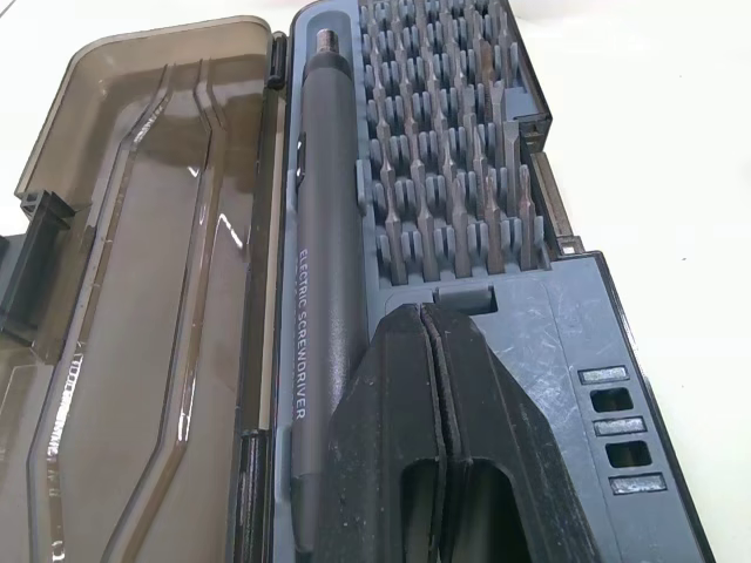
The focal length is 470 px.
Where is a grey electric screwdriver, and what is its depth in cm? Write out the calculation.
Pixel: (319, 248)
Edges: (299, 294), (363, 296)
Size in the image = √((363 - 299)² + (296 - 294)²) = 64 px
Actual size ≈ 1.5 cm
Distance from the camera = focal length × actual size / size in the image = 470 × 1.5 / 64 = 11.0 cm
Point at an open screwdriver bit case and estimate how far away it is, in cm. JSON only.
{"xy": [562, 353], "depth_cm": 9.7}
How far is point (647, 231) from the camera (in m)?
0.128
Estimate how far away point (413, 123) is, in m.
0.129
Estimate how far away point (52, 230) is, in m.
0.150
